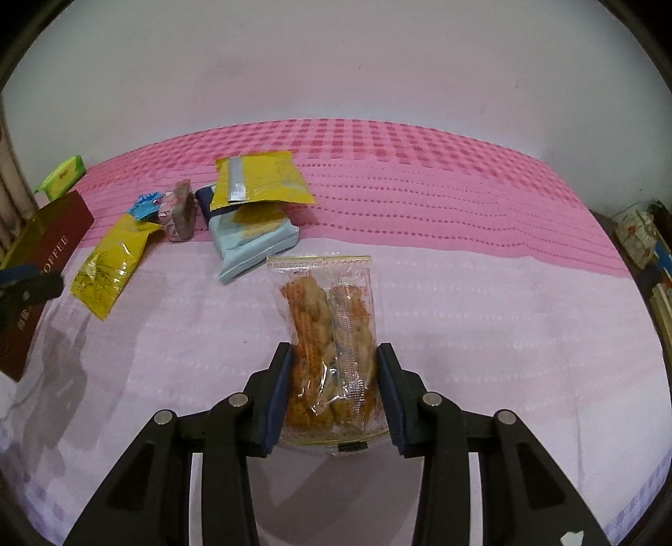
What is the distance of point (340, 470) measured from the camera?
94 mm

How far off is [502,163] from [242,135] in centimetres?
39.6

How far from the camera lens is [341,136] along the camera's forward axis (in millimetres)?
308

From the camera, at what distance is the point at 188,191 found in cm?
18.0

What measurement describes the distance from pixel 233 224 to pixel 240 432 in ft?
0.460

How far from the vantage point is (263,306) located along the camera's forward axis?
14.7cm

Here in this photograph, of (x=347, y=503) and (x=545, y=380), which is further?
(x=545, y=380)

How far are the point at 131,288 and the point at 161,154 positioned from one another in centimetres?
30.8

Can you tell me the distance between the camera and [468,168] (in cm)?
26.7

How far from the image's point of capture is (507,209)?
219mm

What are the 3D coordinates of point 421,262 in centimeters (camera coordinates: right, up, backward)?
(5.9, 1.5, -16.9)

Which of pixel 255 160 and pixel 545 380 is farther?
pixel 255 160

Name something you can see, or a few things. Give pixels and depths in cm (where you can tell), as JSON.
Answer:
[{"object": "tablecloth", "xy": [504, 315], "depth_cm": 14.3}, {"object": "clear twist-snack packet", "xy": [332, 336]}]

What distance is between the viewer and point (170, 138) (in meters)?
0.368

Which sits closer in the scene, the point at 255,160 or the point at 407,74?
the point at 255,160

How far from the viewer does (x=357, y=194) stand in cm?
21.7

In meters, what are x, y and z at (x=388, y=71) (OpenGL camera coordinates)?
(0.082, 0.328, -0.292)

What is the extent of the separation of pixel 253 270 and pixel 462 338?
13.5cm
